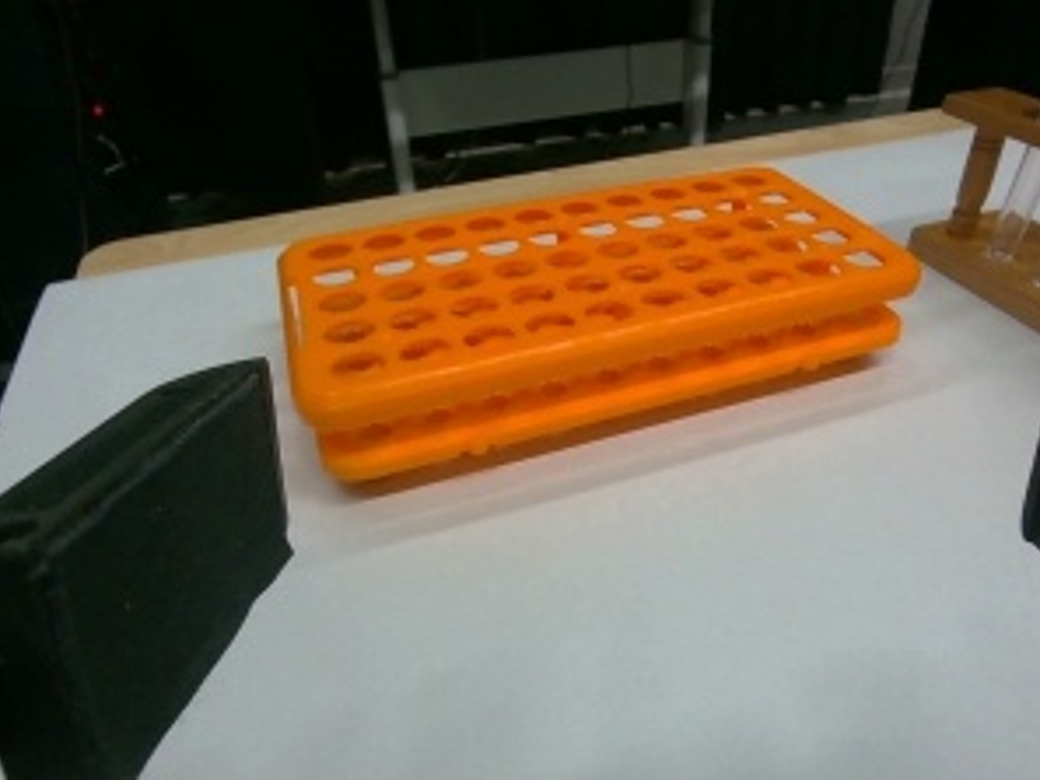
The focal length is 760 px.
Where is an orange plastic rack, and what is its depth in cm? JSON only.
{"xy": [505, 323], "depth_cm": 27.4}
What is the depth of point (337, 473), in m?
0.257
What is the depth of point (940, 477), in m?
0.273
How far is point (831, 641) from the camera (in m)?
0.218
